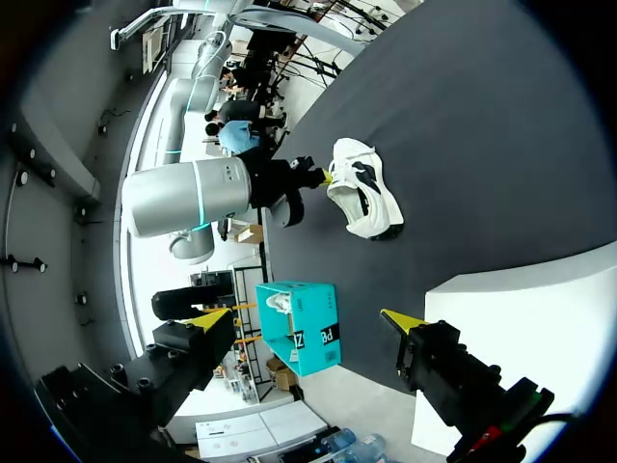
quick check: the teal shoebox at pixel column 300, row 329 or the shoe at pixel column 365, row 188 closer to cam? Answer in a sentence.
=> Of the teal shoebox at pixel column 300, row 329 and the shoe at pixel column 365, row 188, the camera is closer to the shoe.
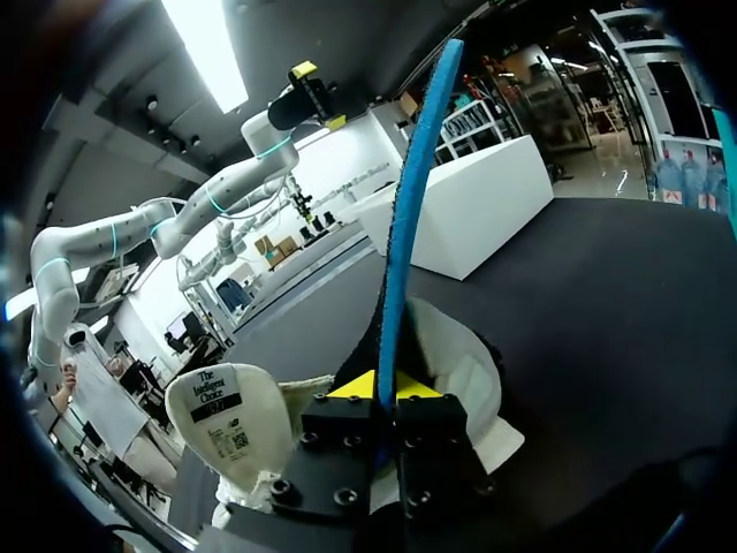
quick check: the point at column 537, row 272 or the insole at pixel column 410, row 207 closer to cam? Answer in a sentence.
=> Of the point at column 537, row 272 and the insole at pixel column 410, row 207, the camera is closer to the insole at pixel column 410, row 207.
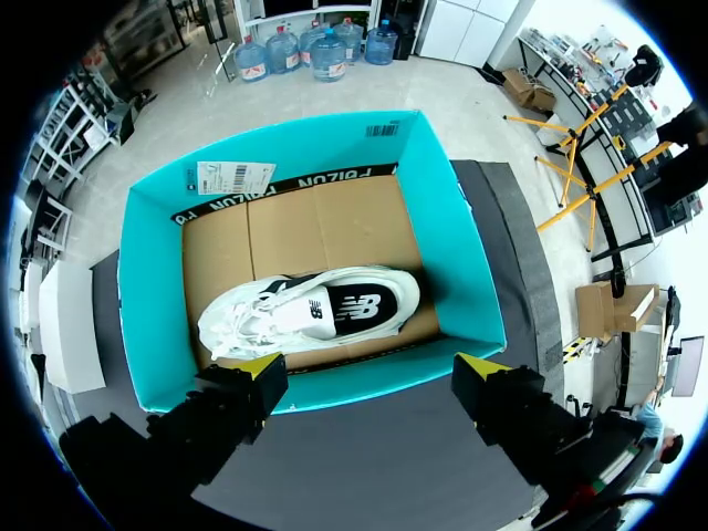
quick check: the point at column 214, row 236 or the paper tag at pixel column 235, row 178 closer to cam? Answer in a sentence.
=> Of the point at column 214, row 236 and the paper tag at pixel column 235, row 178, the camera is closer to the paper tag at pixel column 235, row 178.
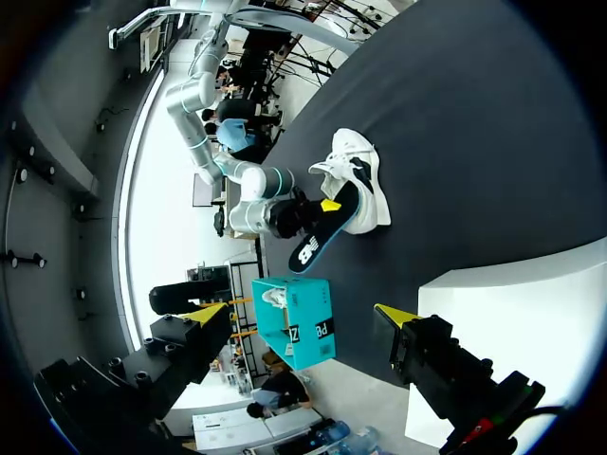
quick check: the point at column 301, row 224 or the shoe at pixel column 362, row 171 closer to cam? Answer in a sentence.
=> Of the point at column 301, row 224 and the shoe at pixel column 362, row 171, the camera is closer to the shoe at pixel column 362, row 171.
